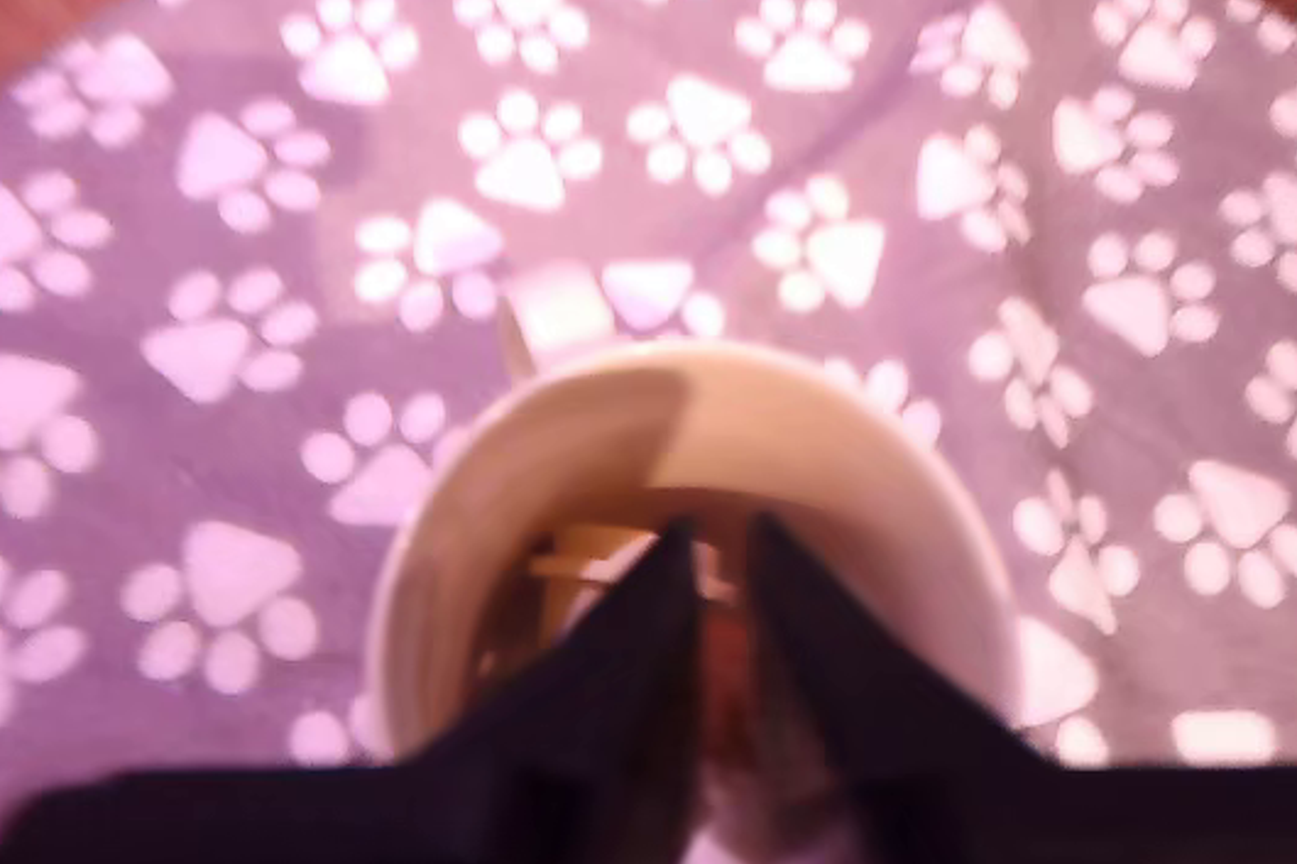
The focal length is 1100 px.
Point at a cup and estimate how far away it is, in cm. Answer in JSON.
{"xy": [615, 432], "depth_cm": 16.9}
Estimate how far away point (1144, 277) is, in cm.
26.4
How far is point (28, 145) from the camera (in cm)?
24.7
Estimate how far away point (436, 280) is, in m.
0.24
